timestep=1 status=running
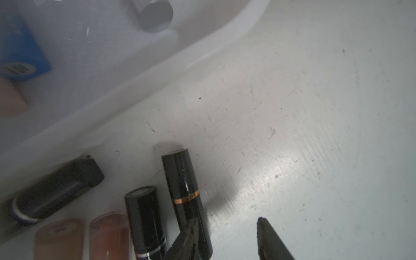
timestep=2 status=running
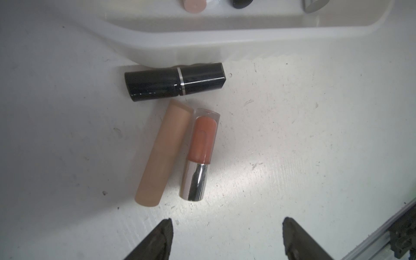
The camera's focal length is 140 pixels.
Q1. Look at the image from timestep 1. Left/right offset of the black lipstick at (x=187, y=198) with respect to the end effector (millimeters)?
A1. left by 24 millimetres

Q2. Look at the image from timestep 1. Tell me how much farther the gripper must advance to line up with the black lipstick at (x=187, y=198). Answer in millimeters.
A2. approximately 12 millimetres

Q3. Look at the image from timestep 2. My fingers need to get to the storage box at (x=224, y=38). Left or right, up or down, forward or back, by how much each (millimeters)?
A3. right by 2 millimetres, up by 99 millimetres and forward by 37 millimetres

